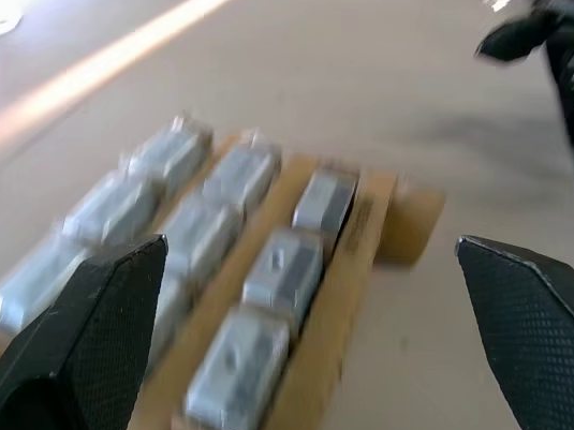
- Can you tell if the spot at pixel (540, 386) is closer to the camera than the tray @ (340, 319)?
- Yes
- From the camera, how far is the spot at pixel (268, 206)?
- ~0.196 m
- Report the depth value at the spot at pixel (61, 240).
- ~0.167 m
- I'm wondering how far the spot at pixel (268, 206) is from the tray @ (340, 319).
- ~0.065 m
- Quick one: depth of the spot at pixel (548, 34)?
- ~0.284 m
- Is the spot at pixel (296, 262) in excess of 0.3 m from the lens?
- No
